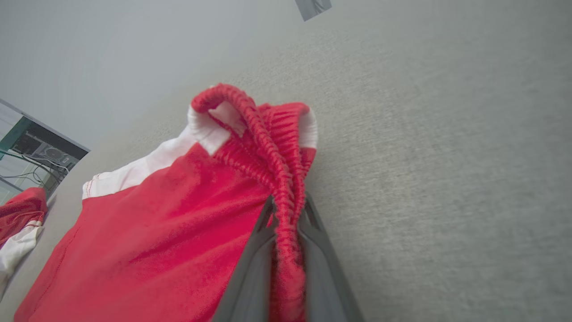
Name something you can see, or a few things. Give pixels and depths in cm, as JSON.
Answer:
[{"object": "garment", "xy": [156, 232], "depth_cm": 14.0}]

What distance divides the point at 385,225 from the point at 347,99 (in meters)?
0.086

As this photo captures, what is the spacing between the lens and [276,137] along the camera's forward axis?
10.5cm

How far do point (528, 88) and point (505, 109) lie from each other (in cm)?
1.6

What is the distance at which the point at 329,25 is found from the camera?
8.72 inches

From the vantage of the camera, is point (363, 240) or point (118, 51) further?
point (118, 51)

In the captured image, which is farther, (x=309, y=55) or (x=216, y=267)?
(x=309, y=55)

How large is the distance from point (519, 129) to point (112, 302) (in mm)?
232

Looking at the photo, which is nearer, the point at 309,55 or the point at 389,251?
the point at 389,251

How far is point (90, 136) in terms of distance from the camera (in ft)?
2.733

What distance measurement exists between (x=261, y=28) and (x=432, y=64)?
52.9 centimetres

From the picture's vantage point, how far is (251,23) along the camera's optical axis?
524mm

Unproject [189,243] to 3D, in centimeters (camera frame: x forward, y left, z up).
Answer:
(13.3, 5.8, -3.9)

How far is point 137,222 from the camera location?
167 mm

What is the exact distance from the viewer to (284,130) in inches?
4.11

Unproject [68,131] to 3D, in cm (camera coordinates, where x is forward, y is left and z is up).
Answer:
(80.9, 82.5, 18.0)

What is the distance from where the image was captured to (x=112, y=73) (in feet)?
2.068

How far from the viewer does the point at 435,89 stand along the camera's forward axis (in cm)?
11.4
